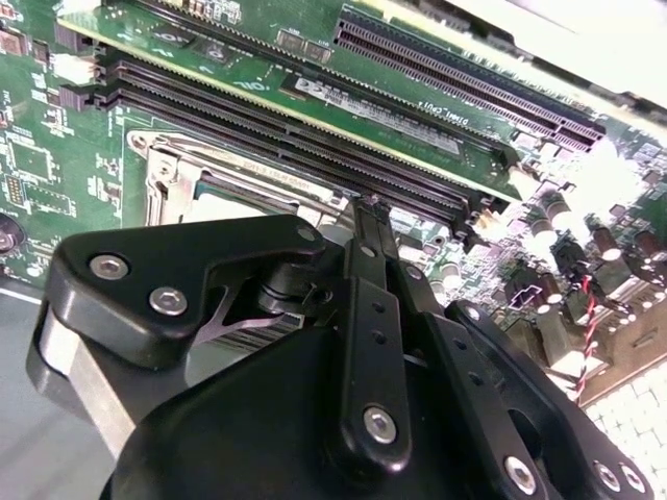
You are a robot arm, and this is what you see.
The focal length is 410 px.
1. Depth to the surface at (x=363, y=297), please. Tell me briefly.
Around 9.2 cm.
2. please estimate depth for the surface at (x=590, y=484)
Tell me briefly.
The camera is 7.5 cm from the surface at (x=590, y=484).
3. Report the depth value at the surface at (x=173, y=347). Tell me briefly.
I'd estimate 7.0 cm.
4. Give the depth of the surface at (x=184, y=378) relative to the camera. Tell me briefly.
The surface at (x=184, y=378) sits about 7.4 cm away.
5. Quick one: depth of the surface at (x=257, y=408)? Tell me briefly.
It's 6.4 cm away.
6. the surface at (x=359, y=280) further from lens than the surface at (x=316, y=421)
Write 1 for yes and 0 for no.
1
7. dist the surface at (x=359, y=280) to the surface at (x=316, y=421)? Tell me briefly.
Best guess: 3.8 cm.
